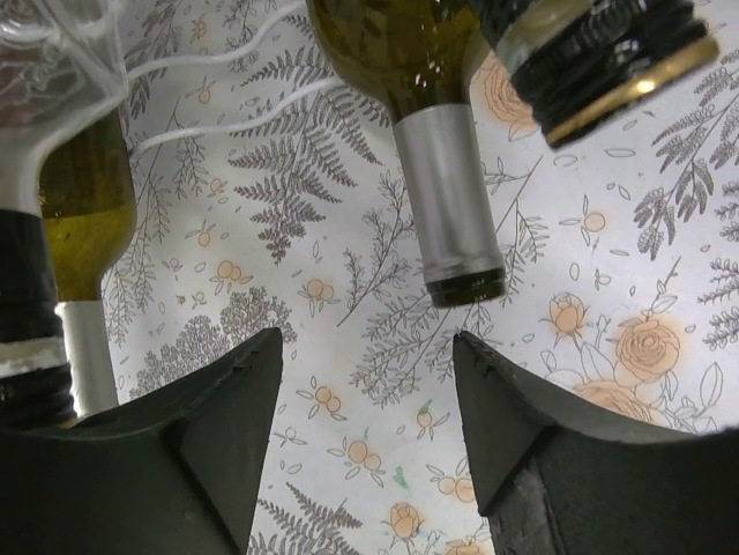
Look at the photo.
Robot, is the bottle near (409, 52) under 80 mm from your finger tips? No
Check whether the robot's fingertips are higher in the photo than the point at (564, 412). Yes
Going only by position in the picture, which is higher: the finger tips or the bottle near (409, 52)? The bottle near (409, 52)
